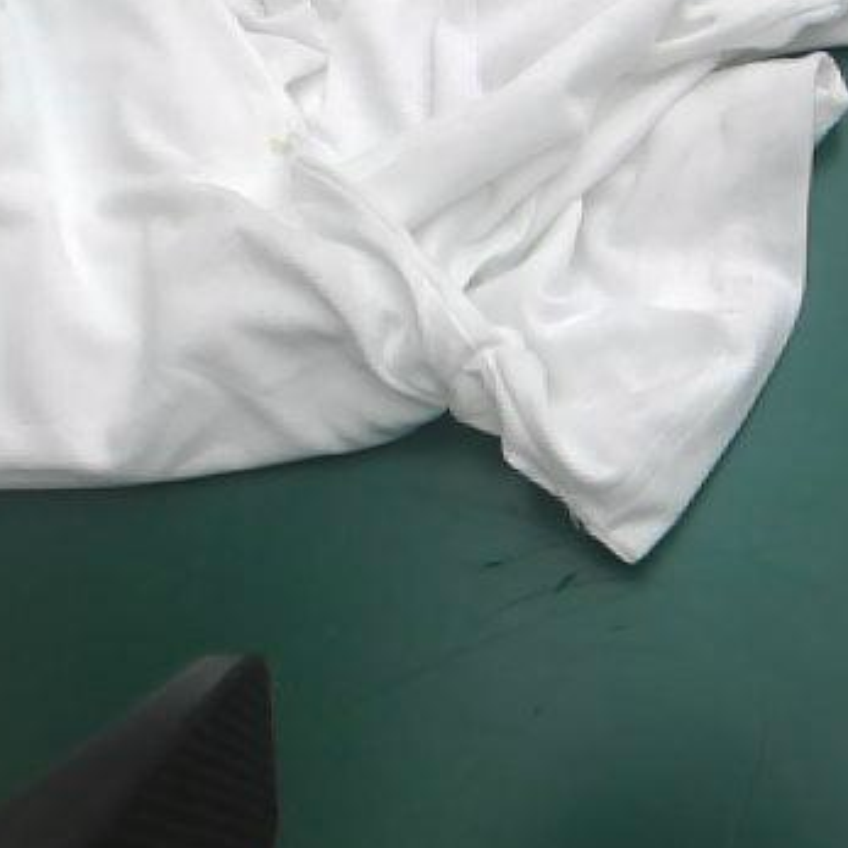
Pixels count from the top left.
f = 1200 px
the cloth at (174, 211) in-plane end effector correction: 11.0 cm to the left, 1.5 cm up
